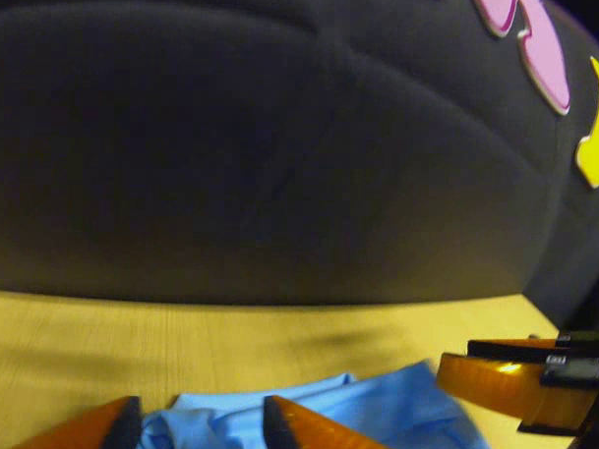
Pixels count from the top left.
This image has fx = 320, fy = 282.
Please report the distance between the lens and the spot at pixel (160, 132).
Looks like 14.3 cm.
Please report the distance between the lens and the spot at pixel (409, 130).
Looks like 18.4 cm.
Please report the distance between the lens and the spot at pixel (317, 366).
Looks like 27.4 cm.
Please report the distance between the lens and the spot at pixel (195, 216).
Looks like 19.3 cm.
